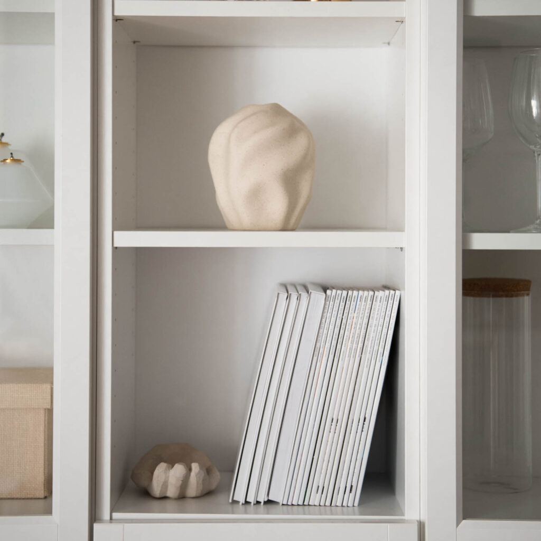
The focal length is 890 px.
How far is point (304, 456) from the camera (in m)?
1.225
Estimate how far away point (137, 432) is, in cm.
137.3
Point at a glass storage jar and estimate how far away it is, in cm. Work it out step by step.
Pixel: (496, 383)
Endpoints: (496, 278), (497, 491)
Span in the image = √((497 - 496)² + (491 - 278)²) = 213 px
True span ≈ 27.2 cm
Distance = focal length · true span / span in the image = 890 · 27.2 / 213 = 113.7 cm
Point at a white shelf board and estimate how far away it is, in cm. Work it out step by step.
Pixel: (255, 238)
Endpoints: (113, 238), (403, 240)
Span in the image = √((403 - 113)² + (240 - 238)²) = 290 px
True span ≈ 37.6 cm
Distance = focal length · true span / span in the image = 890 · 37.6 / 290 = 115.4 cm
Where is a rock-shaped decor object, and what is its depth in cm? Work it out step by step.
Pixel: (262, 168)
Endpoints: (262, 105), (262, 229)
Span in the image = 229 - 105 = 124 px
True span ≈ 16.6 cm
Distance = focal length · true span / span in the image = 890 · 16.6 / 124 = 119.1 cm
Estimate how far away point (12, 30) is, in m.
1.137
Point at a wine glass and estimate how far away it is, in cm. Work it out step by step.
Pixel: (475, 115)
Endpoints: (467, 230), (478, 58)
Span in the image = √((478 - 467)² + (230 - 58)²) = 172 px
True span ≈ 22.0 cm
Distance = focal length · true span / span in the image = 890 · 22.0 / 172 = 113.8 cm
